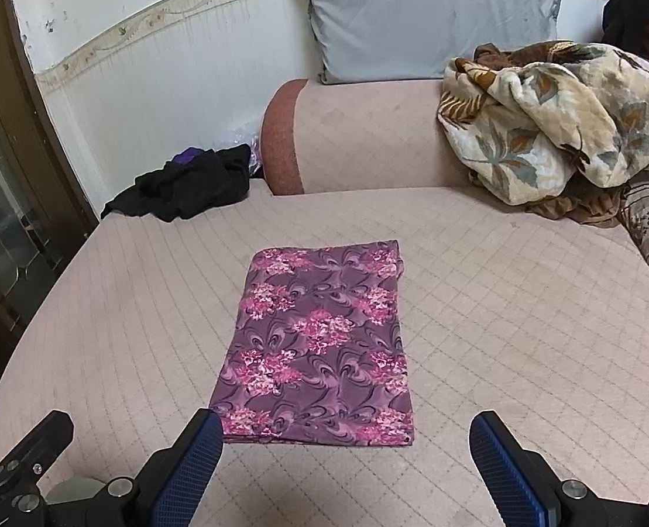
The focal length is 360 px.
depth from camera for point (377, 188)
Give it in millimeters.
801 millimeters.
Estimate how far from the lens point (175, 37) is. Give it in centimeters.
It's 89.9 centimeters away.
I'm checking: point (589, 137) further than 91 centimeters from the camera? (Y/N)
N
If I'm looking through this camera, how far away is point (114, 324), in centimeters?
I'd say 57.2 centimeters.
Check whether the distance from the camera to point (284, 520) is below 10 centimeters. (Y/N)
N
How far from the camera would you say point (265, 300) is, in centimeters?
47.0 centimeters from the camera.
